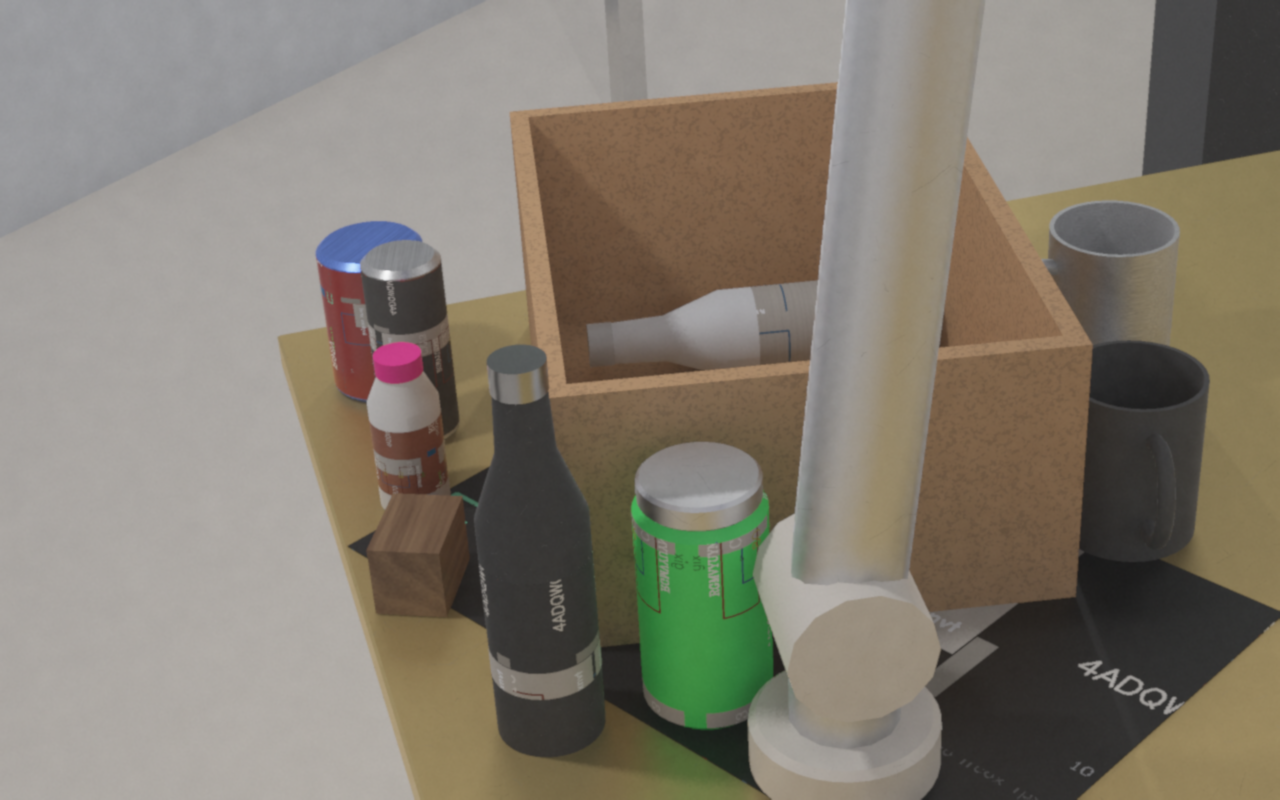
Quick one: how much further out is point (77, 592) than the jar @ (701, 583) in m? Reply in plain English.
Around 1.73 m, I think.
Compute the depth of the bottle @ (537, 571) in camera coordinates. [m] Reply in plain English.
I'd estimate 1.05 m.
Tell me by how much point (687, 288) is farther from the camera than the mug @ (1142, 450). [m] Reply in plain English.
0.32 m behind.
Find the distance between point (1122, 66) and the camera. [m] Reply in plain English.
It's about 4.19 m away.
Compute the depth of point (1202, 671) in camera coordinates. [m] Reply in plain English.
It's 1.14 m away.
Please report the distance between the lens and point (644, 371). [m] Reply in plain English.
The camera is 1.46 m from point (644, 371).
